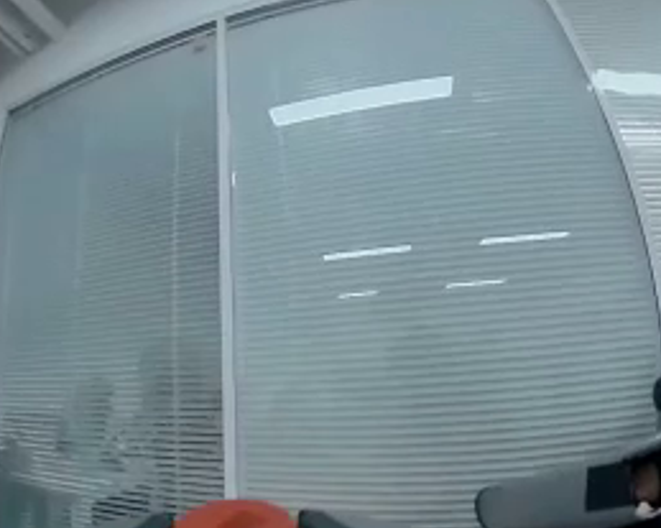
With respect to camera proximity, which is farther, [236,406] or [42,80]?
[42,80]

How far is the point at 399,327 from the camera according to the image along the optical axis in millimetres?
933

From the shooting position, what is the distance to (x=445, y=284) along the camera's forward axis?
0.953m

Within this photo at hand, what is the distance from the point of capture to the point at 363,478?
2.725ft

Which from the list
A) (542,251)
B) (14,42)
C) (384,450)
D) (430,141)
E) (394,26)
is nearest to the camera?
(384,450)

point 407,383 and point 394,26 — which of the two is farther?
point 394,26

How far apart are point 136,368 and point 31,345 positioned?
0.457m

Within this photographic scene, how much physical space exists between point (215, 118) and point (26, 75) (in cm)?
116.4

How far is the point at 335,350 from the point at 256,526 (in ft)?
2.805

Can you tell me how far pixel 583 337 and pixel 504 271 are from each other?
0.250 m

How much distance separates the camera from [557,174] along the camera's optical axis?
100.6cm

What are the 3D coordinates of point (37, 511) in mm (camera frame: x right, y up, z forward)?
(-936, -797, 846)

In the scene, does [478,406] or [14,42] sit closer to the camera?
[478,406]

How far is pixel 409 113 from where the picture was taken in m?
1.103

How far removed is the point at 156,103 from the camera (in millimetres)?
1240

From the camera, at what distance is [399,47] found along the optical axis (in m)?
1.180

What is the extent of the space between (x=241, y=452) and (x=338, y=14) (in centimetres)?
140.8

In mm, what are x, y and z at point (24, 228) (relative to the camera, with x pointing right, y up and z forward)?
(-1125, 180, 1166)

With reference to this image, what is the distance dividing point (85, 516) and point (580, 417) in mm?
1391

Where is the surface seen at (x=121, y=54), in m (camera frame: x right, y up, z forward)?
(-0.770, 0.862, 1.313)

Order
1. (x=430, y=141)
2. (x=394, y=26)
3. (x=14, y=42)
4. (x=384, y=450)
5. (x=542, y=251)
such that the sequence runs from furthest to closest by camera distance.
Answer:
1. (x=14, y=42)
2. (x=394, y=26)
3. (x=430, y=141)
4. (x=542, y=251)
5. (x=384, y=450)

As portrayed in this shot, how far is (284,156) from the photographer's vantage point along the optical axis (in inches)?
43.54

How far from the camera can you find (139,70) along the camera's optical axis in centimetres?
130.8
